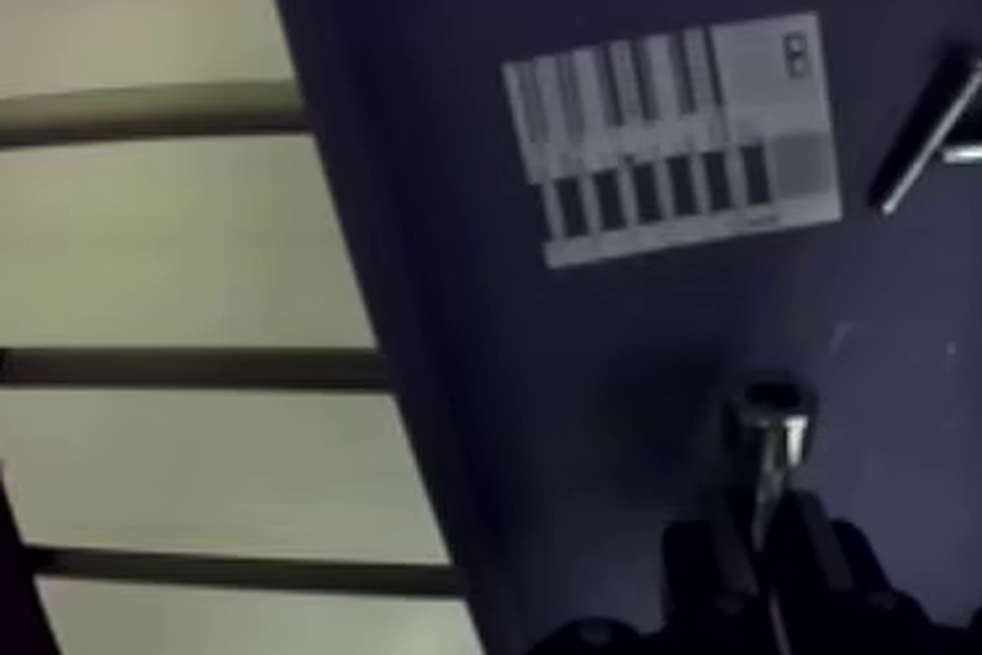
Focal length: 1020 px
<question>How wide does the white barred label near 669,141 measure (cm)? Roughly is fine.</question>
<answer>Approx. 5 centimetres</answer>
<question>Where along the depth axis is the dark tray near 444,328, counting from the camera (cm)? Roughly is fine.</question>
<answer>Approx. 17 centimetres</answer>
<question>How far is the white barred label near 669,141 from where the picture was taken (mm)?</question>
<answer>Approx. 157 millimetres</answer>
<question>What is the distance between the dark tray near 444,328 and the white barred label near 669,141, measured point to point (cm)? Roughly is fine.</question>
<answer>Approx. 5 centimetres</answer>
